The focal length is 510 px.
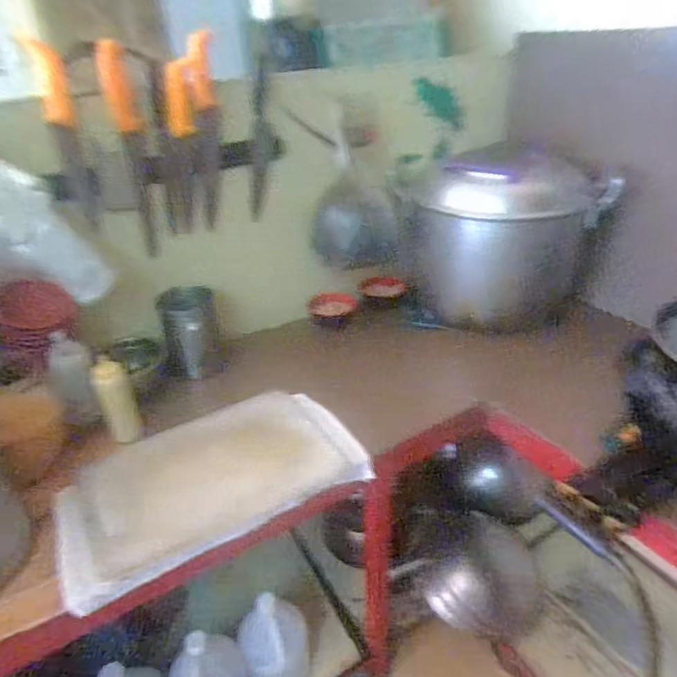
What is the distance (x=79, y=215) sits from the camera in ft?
2.87

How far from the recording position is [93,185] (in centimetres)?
88.0

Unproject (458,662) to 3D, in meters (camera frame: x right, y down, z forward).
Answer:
(0.301, 0.813, 1.279)

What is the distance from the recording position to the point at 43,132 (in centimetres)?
89.8

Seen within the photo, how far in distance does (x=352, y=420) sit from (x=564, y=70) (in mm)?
947

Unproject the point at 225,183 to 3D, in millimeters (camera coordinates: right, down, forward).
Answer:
(-224, -306, 1009)

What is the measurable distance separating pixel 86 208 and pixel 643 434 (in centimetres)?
100.6

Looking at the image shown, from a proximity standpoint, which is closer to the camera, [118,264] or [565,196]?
[118,264]

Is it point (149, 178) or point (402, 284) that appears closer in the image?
point (149, 178)

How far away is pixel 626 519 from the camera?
706mm

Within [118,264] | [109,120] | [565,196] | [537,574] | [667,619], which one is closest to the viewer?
[109,120]

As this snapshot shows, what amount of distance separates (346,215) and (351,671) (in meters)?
1.09

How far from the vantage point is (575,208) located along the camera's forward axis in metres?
1.05

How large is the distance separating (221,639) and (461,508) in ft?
2.33

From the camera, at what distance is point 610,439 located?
2.788ft

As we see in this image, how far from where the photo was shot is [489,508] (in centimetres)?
141.8

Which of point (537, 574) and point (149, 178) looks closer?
point (149, 178)

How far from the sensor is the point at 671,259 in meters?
1.17

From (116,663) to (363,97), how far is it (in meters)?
1.23

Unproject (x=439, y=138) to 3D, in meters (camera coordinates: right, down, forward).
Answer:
(0.246, -0.485, 1.239)

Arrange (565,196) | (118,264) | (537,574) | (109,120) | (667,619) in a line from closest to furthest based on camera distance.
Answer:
(109,120) → (118,264) → (565,196) → (667,619) → (537,574)

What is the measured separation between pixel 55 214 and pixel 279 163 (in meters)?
0.43

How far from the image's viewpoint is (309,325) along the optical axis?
1221 mm
